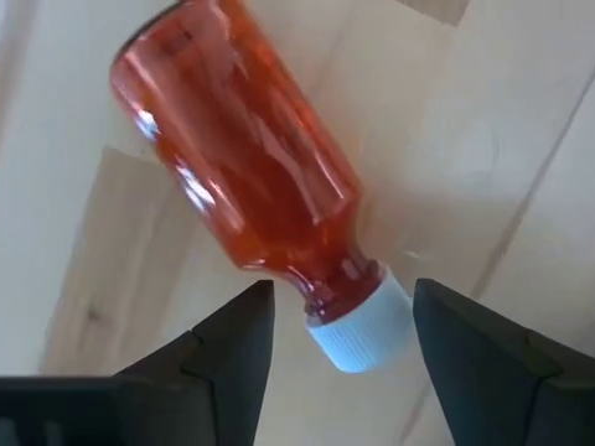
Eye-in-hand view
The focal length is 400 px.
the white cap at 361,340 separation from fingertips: 0.014 meters.
